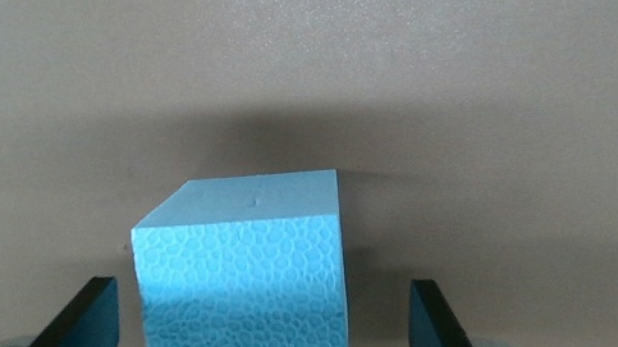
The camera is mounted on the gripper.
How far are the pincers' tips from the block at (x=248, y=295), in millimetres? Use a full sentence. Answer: The gap from the gripper tips to the block at (x=248, y=295) is around 35 mm.
